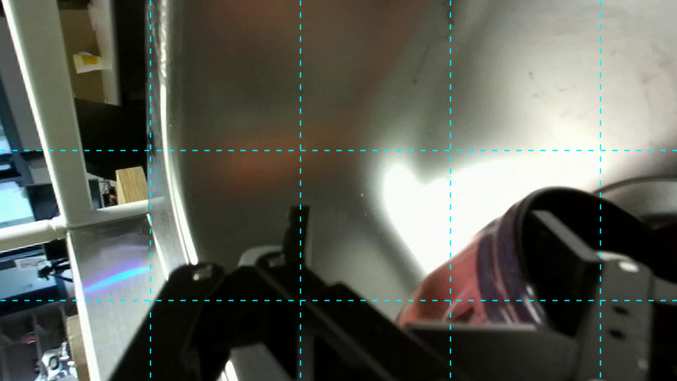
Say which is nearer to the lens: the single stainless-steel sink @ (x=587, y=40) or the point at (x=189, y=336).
point at (x=189, y=336)
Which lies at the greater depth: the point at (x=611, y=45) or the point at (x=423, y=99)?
point at (x=423, y=99)
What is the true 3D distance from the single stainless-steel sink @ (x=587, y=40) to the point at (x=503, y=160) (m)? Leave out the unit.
0.069
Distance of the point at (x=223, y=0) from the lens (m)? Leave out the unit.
0.202
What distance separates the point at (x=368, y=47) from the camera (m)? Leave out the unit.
0.253
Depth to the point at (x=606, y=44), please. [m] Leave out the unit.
0.187
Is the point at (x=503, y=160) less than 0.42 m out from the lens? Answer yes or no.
yes
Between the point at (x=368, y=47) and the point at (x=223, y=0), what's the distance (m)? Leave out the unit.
0.087
